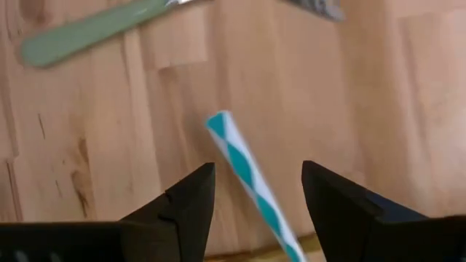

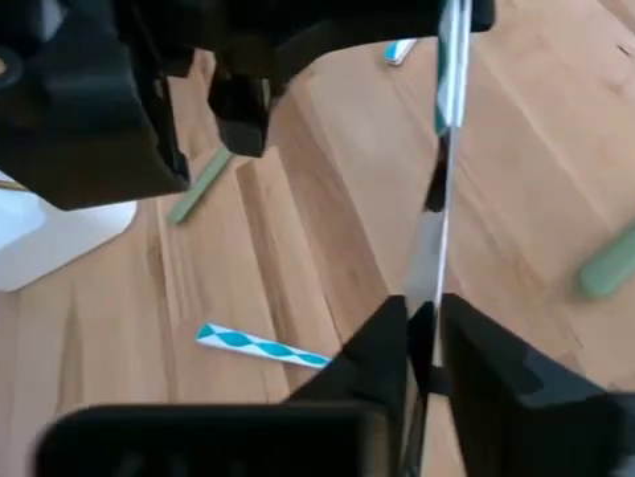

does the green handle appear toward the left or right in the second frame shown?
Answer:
right
